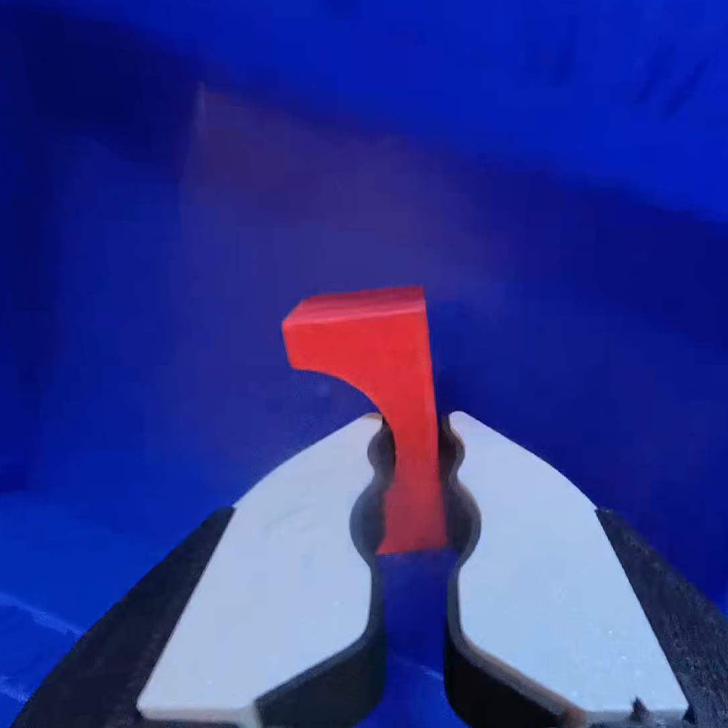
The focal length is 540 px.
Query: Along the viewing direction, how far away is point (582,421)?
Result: ~0.173 m
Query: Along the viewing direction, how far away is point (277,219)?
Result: ~0.201 m
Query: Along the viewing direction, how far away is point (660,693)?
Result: ~0.056 m
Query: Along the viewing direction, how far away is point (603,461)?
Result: ~0.172 m
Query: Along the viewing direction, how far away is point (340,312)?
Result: ~0.117 m
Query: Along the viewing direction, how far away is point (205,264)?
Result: ~0.211 m
